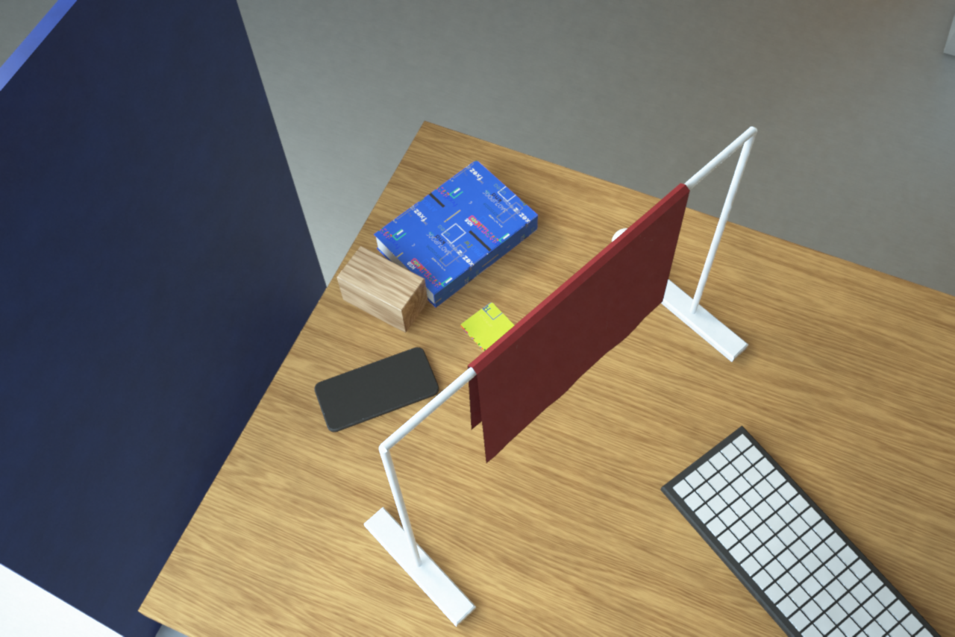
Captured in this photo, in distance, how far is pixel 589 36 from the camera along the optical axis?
2.67 m

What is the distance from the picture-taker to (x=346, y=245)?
93.61 inches

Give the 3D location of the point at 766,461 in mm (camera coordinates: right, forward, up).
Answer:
(343, 1199, -170)

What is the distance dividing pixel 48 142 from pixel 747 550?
3.074 feet

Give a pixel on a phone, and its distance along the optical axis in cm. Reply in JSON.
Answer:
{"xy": [376, 389], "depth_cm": 126.7}

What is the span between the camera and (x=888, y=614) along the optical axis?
111.1 cm

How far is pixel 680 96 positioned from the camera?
256.4cm

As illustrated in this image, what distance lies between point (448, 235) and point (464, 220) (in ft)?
0.10

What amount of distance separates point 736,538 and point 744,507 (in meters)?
0.04

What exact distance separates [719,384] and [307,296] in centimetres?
105.2

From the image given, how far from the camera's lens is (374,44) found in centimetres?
267.7

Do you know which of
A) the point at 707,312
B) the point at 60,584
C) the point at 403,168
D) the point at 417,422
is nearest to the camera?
the point at 417,422

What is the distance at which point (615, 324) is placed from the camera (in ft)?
3.45

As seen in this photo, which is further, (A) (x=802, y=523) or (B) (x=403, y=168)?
(B) (x=403, y=168)

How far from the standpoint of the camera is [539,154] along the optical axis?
2489 mm

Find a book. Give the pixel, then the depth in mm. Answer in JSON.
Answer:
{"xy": [457, 231], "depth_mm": 1344}

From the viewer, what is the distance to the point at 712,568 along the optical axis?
115.8 centimetres

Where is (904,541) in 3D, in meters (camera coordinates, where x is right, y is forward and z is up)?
(0.494, 1.166, -0.257)

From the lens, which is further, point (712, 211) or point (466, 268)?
point (712, 211)
